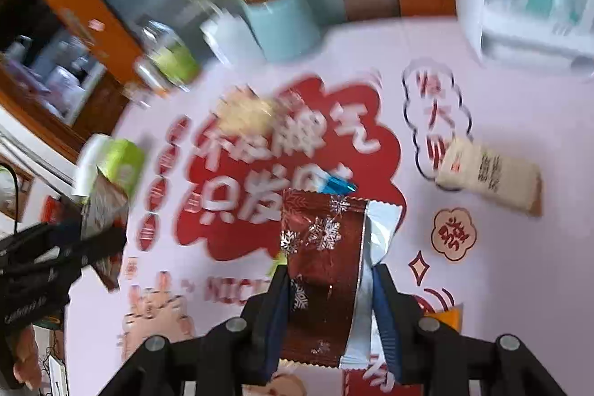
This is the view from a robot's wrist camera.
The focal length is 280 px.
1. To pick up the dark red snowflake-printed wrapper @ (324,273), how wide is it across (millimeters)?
29
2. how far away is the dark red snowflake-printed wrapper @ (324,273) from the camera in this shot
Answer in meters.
0.111
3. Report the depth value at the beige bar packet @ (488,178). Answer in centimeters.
27.0
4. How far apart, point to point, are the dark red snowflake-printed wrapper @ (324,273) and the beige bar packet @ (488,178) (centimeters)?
24.5
